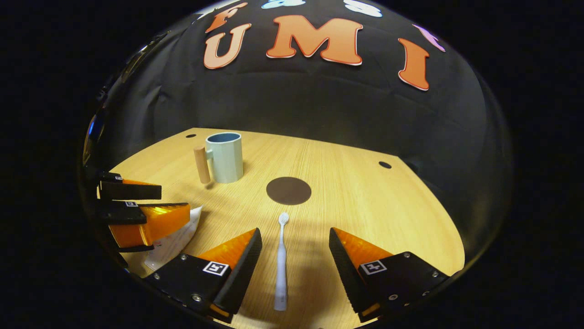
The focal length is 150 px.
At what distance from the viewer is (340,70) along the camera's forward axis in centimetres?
37.4

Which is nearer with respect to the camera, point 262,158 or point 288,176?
point 288,176

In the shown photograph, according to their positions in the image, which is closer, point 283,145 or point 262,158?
point 262,158

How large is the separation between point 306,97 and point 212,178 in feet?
1.383

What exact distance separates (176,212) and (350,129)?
1.814 ft

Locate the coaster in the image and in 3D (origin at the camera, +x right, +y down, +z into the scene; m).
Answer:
(288, 191), at (-0.009, 0.046, 0.260)

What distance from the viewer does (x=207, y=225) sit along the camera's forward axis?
16.8cm

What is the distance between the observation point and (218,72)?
0.443 metres

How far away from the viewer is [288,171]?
0.322 metres

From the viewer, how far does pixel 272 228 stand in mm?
185

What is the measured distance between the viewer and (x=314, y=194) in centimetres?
26.0

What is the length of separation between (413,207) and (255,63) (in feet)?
2.346

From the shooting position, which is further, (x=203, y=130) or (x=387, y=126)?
(x=203, y=130)

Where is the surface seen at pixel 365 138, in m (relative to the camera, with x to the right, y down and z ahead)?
(0.273, -0.129, 0.501)

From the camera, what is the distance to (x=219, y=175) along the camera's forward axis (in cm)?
24.5

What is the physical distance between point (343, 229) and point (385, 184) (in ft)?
0.653

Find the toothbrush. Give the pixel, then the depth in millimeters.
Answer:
(281, 261), 137 millimeters

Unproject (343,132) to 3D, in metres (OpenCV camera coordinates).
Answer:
(0.186, -0.151, 0.507)

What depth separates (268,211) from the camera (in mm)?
213
